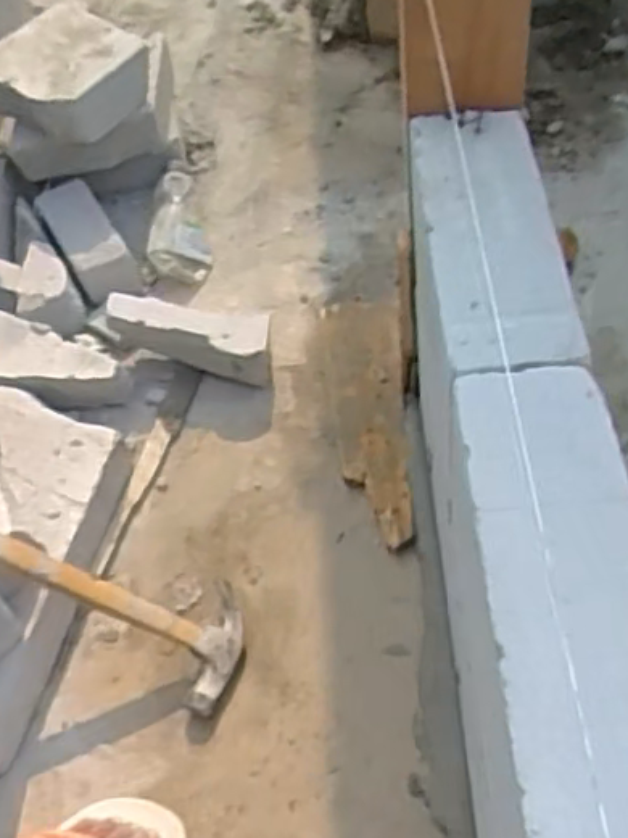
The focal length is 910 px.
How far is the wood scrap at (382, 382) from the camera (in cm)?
110.7
